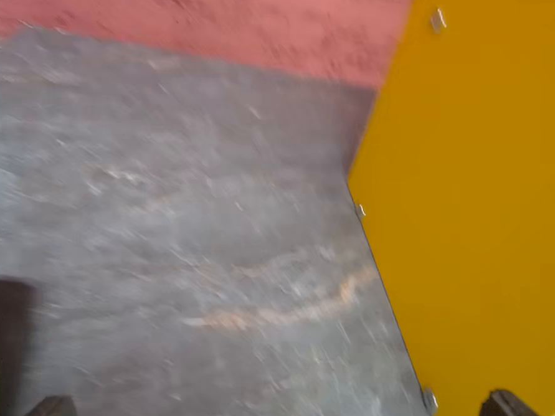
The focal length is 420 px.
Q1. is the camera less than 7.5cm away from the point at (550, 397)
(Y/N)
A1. N.

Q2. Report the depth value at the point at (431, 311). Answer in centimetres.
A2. 21.7

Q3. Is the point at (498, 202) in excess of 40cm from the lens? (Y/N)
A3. N.

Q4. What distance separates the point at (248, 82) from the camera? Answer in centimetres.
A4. 42.2

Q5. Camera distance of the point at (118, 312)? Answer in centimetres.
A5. 22.4

